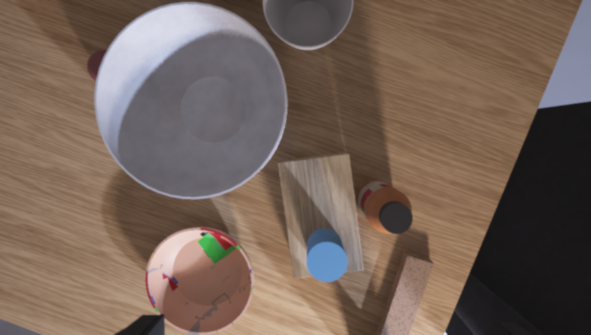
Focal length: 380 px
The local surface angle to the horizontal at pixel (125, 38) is 87 deg.
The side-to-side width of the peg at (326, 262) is 4.1 centimeters.
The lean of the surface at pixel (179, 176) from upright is 30 deg.
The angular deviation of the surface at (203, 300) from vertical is 90 deg.
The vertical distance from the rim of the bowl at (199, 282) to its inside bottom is 3.5 centimeters.
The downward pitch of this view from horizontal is 85 deg.
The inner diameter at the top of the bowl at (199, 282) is 12.6 centimeters.
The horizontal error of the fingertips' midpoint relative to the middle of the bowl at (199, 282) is 17.5 centimeters.
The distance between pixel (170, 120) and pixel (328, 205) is 22.2 centimeters.
